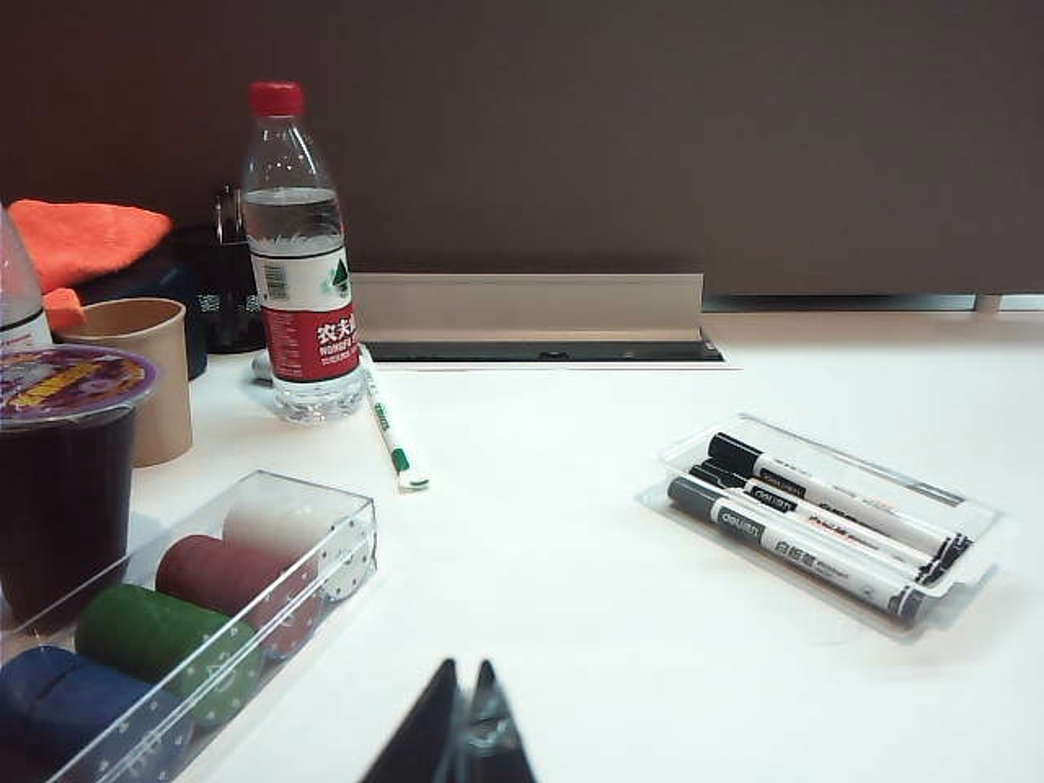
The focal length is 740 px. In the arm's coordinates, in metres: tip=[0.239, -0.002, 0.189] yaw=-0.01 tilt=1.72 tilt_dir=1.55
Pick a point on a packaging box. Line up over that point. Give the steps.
Packaging box: pixel (977, 526)
Going straight down, the gripper lands: below the image
Error right in the image ≈ 0.228 m
Error up in the image ≈ 0.256 m
Image right, in the arm's axes = (cos(yaw), sin(yaw)) = (cos(-0.01), sin(-0.01)) = (1.000, -0.010)
Image up, in the arm's axes = (-sin(yaw), cos(yaw)) = (0.010, 1.000)
Move = error right × image right + error up × image up = 0.228 × (1.000, -0.010) + 0.256 × (0.010, 1.000) = (0.231, 0.254) m
Goal = tip + move = (0.239, -0.002) + (0.231, 0.254) = (0.470, 0.252) m
Distance to move = √(0.231² + 0.254²) = 0.343 m
Lined up before the move (within 0.02 m)? 0.343 ≥ 0.02, so no
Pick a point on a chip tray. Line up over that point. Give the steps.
Chip tray: pixel (198, 627)
Going straight down, the gripper lands: below the image
Error right in the image ≈ -0.128 m
Error up in the image ≈ 0.164 m
Image right, in the arm's axes = (cos(yaw), sin(yaw)) = (cos(-0.01), sin(-0.01)) = (1.000, -0.010)
Image up, in the arm's axes = (-sin(yaw), cos(yaw)) = (0.010, 1.000)
Move = error right × image right + error up × image up = -0.128 × (1.000, -0.010) + 0.164 × (0.010, 1.000) = (-0.126, 0.165) m
Goal = tip + move = (0.239, -0.002) + (-0.126, 0.165) = (0.113, 0.163) m
Distance to move = √((-0.126)² + 0.165²) = 0.208 m
Lined up before the move (within 0.02 m)? 0.208 ≥ 0.02, so no
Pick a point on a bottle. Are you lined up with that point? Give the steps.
Bottle: pixel (302, 263)
Going straight down, the gripper lands: below the image
Error right in the image ≈ -0.145 m
Error up in the image ≈ 0.404 m
Image right, in the arm's axes = (cos(yaw), sin(yaw)) = (cos(-0.01), sin(-0.01)) = (1.000, -0.010)
Image up, in the arm's axes = (-sin(yaw), cos(yaw)) = (0.010, 1.000)
Move = error right × image right + error up × image up = -0.145 × (1.000, -0.010) + 0.404 × (0.010, 1.000) = (-0.141, 0.405) m
Goal = tip + move = (0.239, -0.002) + (-0.141, 0.405) = (0.098, 0.403) m
Distance to move = √((-0.141)² + 0.405²) = 0.429 m
Lined up (within 0.02 m)? 0.429 ≥ 0.02, so no
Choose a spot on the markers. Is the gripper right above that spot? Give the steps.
Markers: pixel (816, 519)
Going straight down, the gripper lands: below the image
Error right in the image ≈ 0.153 m
Error up in the image ≈ 0.273 m
Image right, in the arm's axes = (cos(yaw), sin(yaw)) = (cos(-0.01), sin(-0.01)) = (1.000, -0.010)
Image up, in the arm's axes = (-sin(yaw), cos(yaw)) = (0.010, 1.000)
Move = error right × image right + error up × image up = 0.153 × (1.000, -0.010) + 0.273 × (0.010, 1.000) = (0.156, 0.271) m
Goal = tip + move = (0.239, -0.002) + (0.156, 0.271) = (0.395, 0.269) m
Distance to move = √(0.156² + 0.271²) = 0.313 m
Lined up (within 0.02 m)? 0.313 ≥ 0.02, so no
